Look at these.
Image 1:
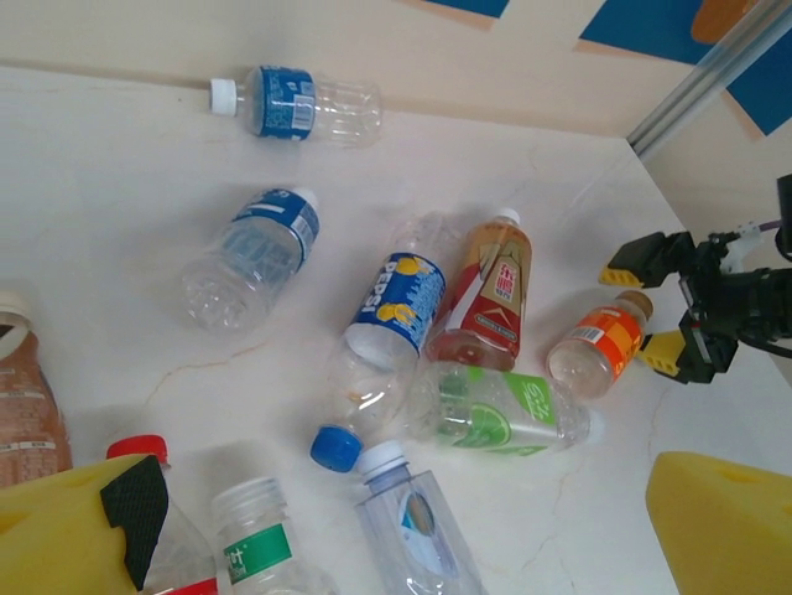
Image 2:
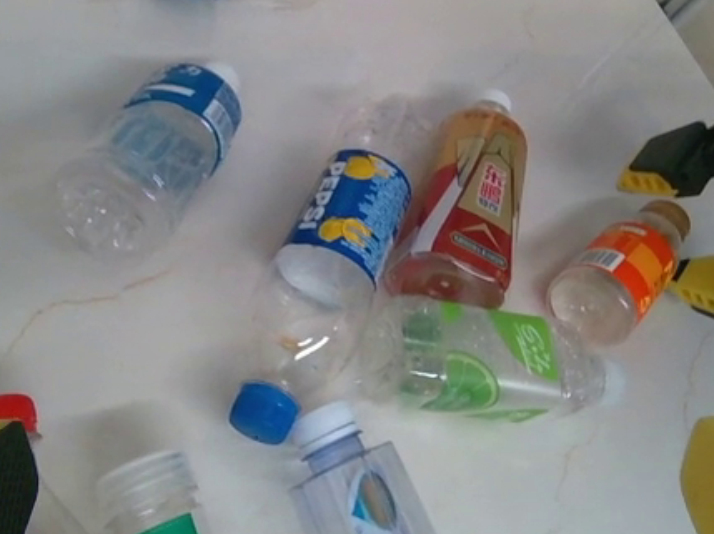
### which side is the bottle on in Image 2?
left

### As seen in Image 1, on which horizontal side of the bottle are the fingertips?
right

